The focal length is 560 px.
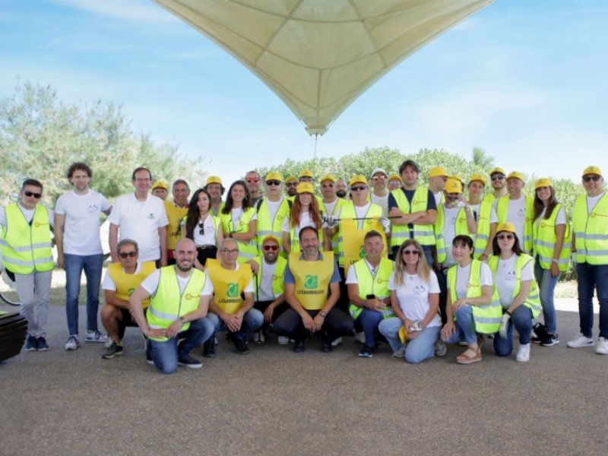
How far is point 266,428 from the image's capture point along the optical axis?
3.89 metres

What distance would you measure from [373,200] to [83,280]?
32.3 ft

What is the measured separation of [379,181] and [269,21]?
4.22m

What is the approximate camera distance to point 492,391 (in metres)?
4.73

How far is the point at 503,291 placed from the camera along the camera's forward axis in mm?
6055

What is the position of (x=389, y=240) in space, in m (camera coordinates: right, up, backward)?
(1.07, -0.16, -6.94)

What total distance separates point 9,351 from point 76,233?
1.45 metres

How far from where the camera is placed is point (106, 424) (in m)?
3.98

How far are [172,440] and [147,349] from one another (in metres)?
2.16

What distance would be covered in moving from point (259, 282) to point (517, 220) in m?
3.24

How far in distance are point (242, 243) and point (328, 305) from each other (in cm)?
146

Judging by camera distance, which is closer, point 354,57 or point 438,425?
point 438,425

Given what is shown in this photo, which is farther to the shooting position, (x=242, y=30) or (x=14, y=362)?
(x=242, y=30)

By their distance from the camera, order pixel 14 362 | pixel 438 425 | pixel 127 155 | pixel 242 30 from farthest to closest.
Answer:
1. pixel 127 155
2. pixel 242 30
3. pixel 14 362
4. pixel 438 425

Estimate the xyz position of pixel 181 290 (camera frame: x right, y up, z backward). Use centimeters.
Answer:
(-120, -61, -543)

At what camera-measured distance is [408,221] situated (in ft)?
21.4

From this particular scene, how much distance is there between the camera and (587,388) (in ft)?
15.9

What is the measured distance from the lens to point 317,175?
3597 centimetres

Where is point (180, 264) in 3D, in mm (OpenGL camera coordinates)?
(-1200, -351, -5402)

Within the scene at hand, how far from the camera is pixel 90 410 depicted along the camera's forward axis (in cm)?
426

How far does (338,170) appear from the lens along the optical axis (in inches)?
1432

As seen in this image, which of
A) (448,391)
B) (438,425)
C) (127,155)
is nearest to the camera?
(438,425)

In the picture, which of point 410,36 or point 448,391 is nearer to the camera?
point 448,391
